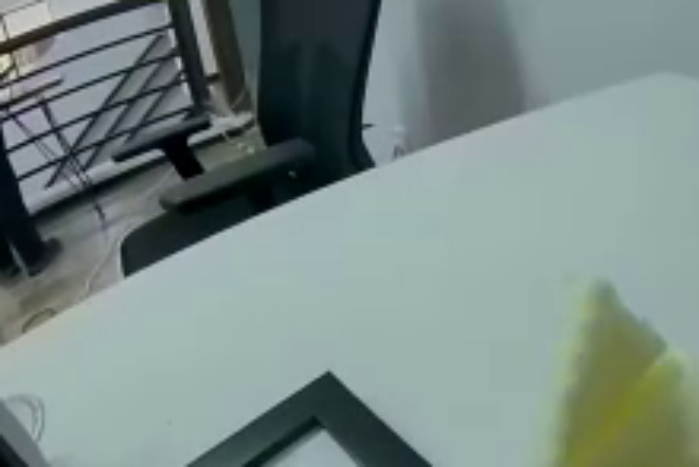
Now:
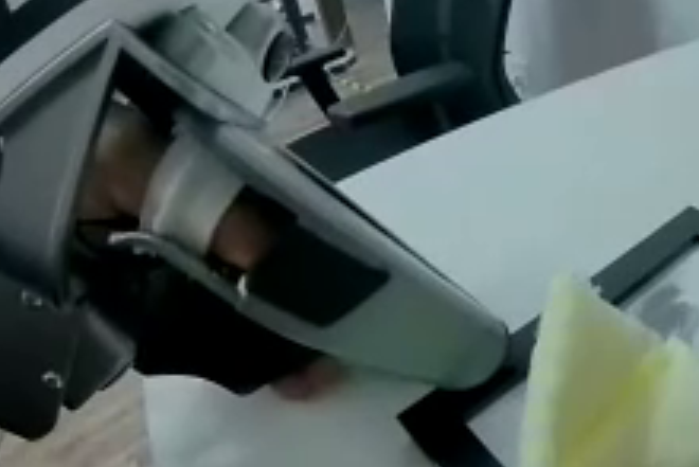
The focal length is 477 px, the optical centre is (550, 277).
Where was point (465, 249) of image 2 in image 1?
[120, 412]
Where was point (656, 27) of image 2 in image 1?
[523, 94]
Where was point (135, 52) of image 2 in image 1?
moved
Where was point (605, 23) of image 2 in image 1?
[475, 88]
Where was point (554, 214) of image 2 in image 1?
[218, 368]
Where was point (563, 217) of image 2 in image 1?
[224, 373]
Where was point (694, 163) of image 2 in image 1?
[404, 291]
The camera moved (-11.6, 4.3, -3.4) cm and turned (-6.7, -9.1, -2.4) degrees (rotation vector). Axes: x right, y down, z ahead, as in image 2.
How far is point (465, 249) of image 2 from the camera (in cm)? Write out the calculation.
Same point in image 1: (120, 412)
Lens distortion: too large to triangulate
Depth ≈ 22.5 cm
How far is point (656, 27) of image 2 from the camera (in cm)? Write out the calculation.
Same point in image 1: (523, 94)
Lens distortion: too large to triangulate
Depth ≈ 95.2 cm
